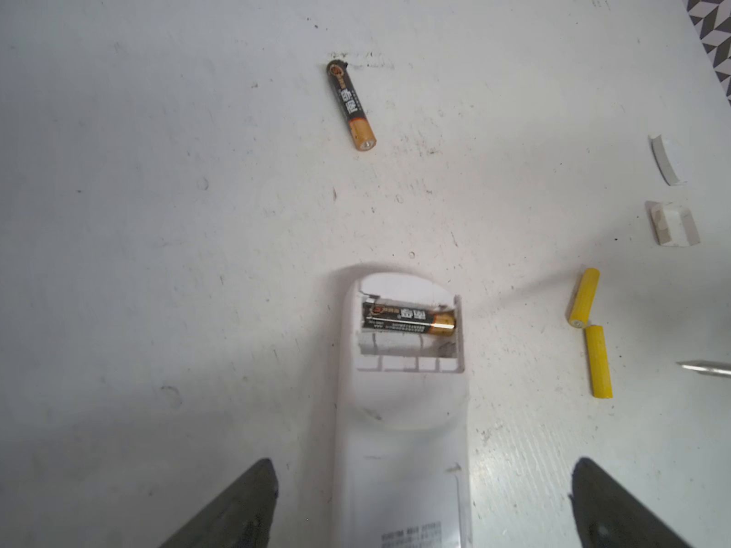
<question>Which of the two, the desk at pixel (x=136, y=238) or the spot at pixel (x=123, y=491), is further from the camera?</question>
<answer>desk at pixel (x=136, y=238)</answer>
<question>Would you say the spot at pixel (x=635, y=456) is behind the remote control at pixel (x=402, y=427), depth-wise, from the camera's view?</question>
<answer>yes</answer>
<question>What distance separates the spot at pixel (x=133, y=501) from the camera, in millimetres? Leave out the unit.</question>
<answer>106</answer>
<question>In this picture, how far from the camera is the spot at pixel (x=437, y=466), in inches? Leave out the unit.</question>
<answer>4.5</answer>
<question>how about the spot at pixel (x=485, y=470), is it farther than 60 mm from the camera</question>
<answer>yes</answer>
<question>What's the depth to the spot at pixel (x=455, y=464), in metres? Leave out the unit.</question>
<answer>0.119</answer>
